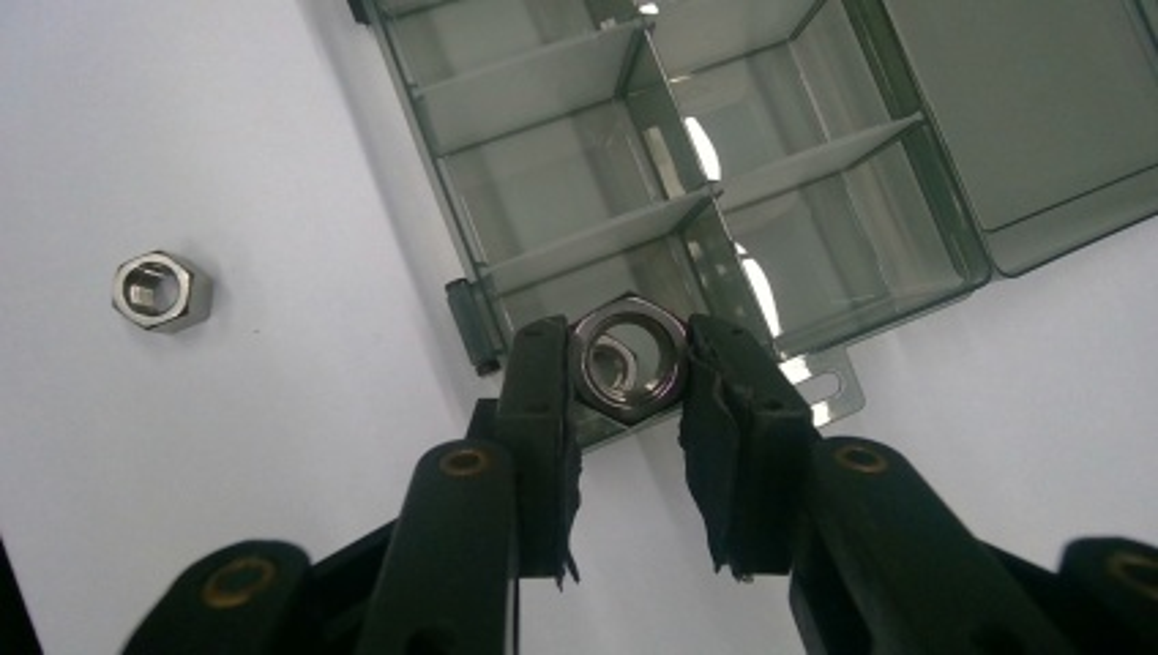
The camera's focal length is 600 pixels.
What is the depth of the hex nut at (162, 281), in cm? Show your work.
Physical span ~ 2.2 cm
Endpoints: (162, 252), (162, 331)
Span in pixels = 331 - 252 = 79 px
Depth = focal length * physical span / span in pixels = 600 * 2.2 / 79 = 16.7 cm
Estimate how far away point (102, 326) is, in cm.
17.4
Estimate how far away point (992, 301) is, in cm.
20.1
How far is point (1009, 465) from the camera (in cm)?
19.7
